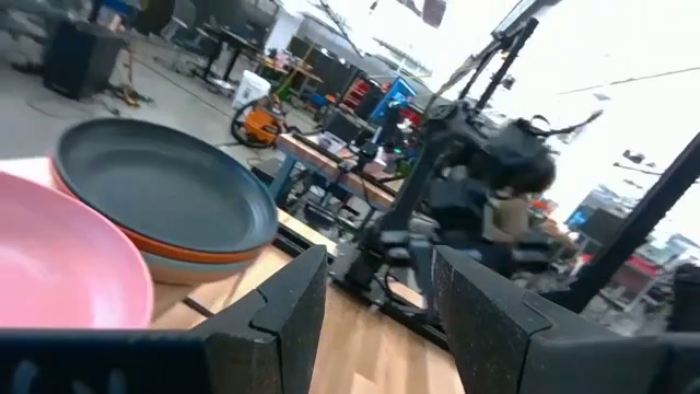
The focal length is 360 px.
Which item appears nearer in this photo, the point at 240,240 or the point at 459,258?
the point at 459,258

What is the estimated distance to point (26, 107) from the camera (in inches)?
94.51

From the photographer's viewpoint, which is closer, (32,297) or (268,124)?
(32,297)

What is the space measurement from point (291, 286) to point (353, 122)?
7.433 feet

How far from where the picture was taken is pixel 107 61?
10.188 feet

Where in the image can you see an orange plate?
(202, 259)

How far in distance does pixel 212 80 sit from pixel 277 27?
1292 millimetres

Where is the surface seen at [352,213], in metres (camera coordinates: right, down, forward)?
(0.005, 0.120, 3.029)

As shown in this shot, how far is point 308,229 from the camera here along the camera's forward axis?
87.3 cm

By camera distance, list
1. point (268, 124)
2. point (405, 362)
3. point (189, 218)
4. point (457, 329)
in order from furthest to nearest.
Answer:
point (268, 124)
point (405, 362)
point (189, 218)
point (457, 329)

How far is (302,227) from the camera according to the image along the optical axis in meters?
0.861

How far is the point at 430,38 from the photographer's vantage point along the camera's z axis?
15.989 feet

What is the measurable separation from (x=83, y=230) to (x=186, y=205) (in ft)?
0.386

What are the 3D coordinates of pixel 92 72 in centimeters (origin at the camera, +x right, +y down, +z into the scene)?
(-217.9, -106.6, 293.6)

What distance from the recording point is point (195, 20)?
507.3cm

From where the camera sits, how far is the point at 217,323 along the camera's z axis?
61 millimetres

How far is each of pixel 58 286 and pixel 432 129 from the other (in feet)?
2.030

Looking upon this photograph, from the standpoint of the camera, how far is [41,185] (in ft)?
0.750
